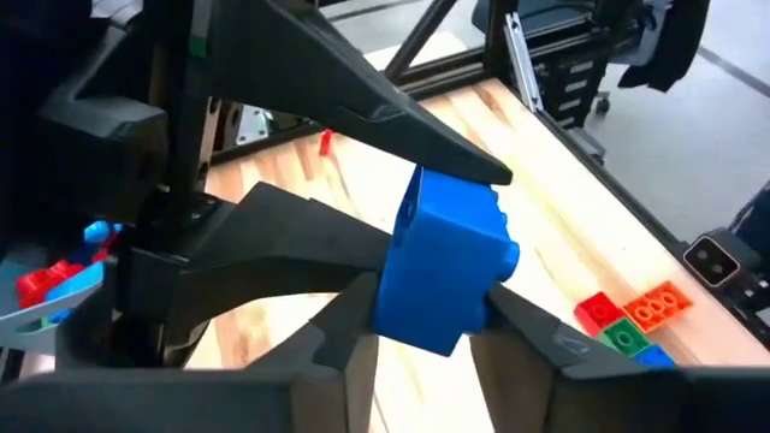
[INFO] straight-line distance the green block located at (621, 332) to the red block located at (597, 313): 3 centimetres.
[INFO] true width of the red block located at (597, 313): 4 centimetres.
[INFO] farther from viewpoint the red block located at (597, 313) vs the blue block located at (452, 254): The red block.
